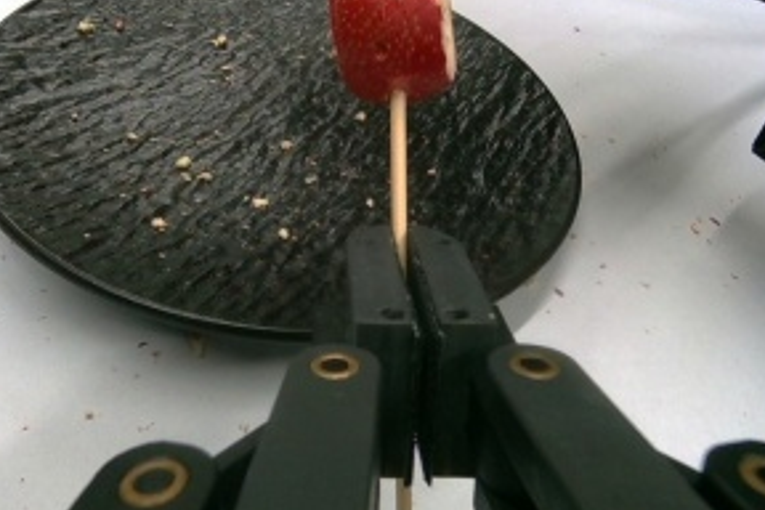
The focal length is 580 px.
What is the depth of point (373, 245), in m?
0.103
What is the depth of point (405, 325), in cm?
7.9
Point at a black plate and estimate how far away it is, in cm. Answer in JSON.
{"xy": [160, 65], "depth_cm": 21.8}
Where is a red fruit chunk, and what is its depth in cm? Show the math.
Location: (389, 3)
Endpoints: (333, 23), (449, 10)
Apparent span = √((449 − 333)² + (23 − 10)²) = 117 px
Real span ≈ 2.0 cm
Depth = focal length × real span / apparent span = 580 × 2.0 / 117 = 9.9 cm
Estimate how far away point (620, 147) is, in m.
0.254
